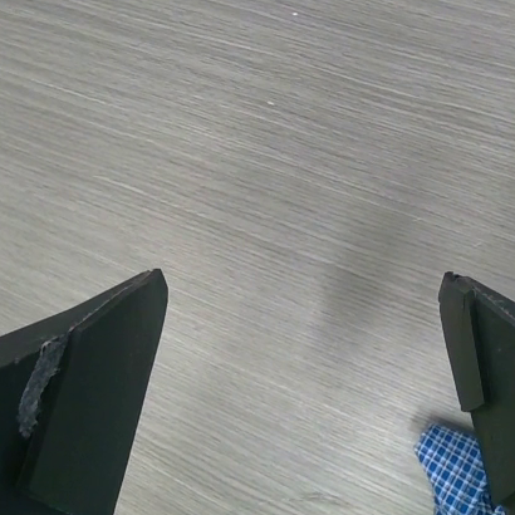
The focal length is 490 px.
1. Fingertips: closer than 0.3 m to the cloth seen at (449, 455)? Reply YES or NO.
YES.
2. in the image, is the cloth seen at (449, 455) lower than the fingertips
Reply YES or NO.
YES.
